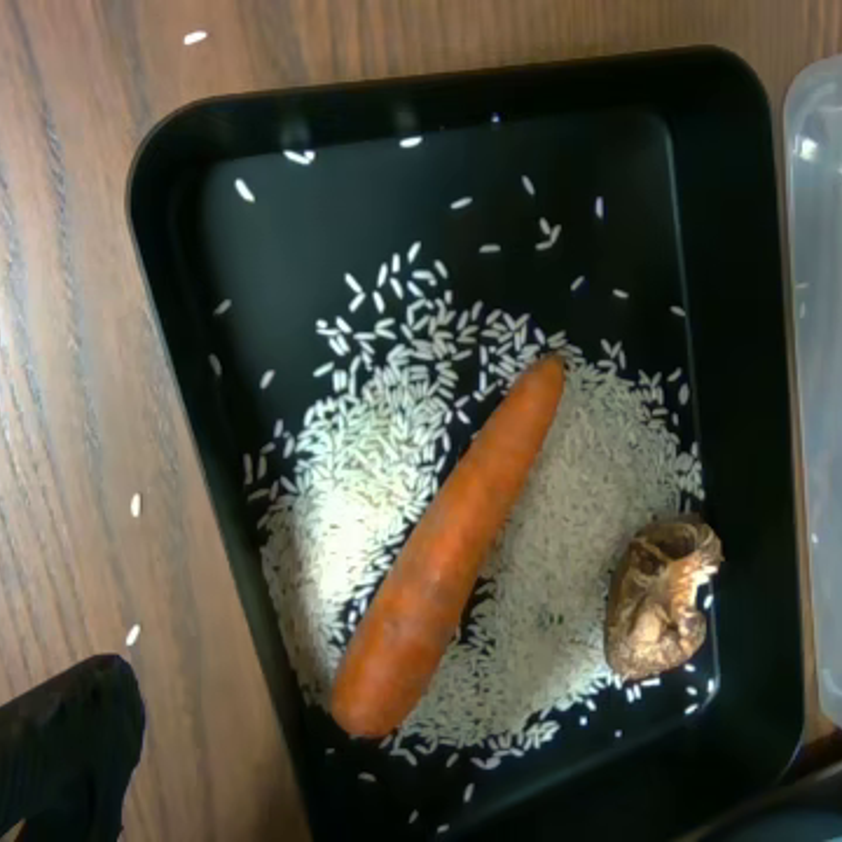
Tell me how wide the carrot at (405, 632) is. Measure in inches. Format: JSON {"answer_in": 0.9}
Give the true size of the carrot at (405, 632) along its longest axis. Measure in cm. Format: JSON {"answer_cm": 13.3}
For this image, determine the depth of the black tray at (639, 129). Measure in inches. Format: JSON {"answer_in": 10.2}
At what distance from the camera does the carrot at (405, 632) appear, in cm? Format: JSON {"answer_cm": 23.4}
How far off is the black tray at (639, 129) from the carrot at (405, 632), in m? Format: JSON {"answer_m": 0.183}
